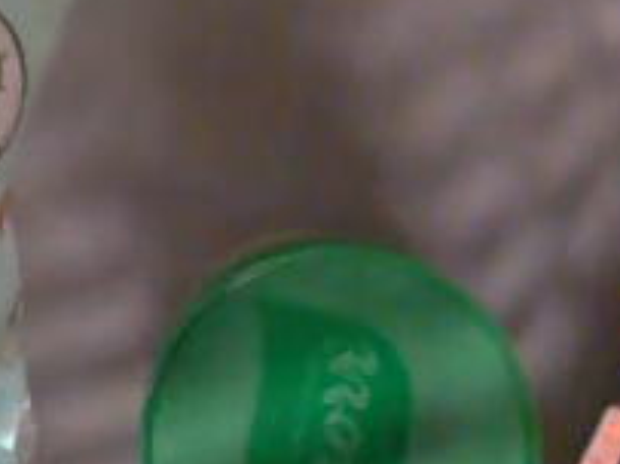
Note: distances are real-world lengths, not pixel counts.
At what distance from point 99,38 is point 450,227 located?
99 mm

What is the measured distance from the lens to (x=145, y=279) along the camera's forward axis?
0.25m

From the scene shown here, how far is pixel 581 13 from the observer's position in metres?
0.25

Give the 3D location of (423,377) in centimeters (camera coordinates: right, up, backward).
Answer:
(1.8, -2.4, -16.7)

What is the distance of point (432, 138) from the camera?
0.25 metres

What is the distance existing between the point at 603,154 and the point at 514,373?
0.10 meters

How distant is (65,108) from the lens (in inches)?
9.58

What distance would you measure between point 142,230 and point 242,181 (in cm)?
2.8

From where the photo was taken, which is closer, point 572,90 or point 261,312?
point 261,312

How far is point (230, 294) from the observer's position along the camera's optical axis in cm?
16.5

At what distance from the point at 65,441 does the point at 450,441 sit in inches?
4.61

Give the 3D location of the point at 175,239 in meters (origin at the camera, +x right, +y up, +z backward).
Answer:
(-0.034, -0.002, -0.247)

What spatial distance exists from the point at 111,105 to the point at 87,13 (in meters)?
0.02

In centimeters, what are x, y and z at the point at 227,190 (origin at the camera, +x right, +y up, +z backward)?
(-2.1, 1.0, -24.7)

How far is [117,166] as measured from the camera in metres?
0.24

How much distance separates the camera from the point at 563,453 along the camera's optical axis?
0.25 meters

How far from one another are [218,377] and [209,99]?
0.328 ft

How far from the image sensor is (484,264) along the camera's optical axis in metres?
0.25

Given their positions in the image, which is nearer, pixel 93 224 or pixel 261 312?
pixel 261 312

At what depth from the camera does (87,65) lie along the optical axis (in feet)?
0.80
